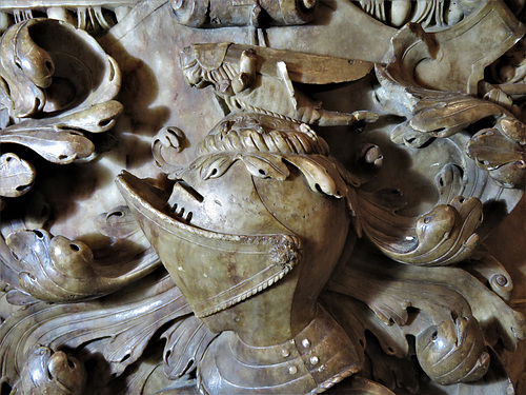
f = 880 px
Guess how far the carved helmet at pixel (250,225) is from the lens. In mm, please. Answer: 1063 millimetres
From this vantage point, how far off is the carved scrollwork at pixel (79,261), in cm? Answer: 112.9 centimetres
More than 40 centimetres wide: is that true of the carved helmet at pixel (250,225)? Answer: no
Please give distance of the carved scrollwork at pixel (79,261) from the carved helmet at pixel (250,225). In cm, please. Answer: 23.6 centimetres
